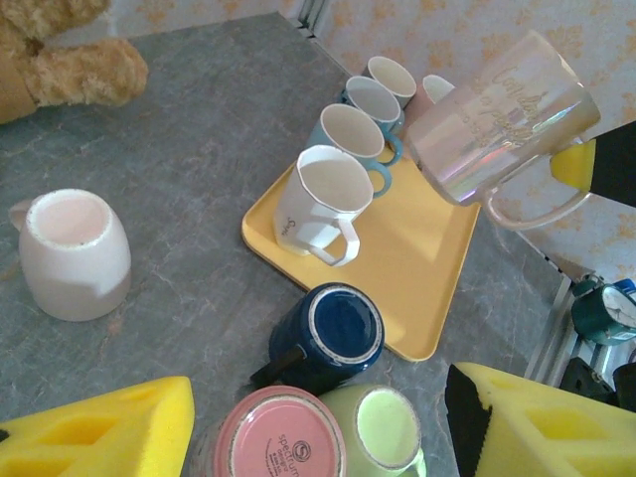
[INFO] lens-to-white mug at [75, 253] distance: 27.0 centimetres.
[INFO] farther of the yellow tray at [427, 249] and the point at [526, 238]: The point at [526, 238].
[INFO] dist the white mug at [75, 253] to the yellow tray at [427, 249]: 42.9 centimetres.
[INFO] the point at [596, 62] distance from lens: 55.2 centimetres.
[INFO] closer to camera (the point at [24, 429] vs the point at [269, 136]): The point at [24, 429].
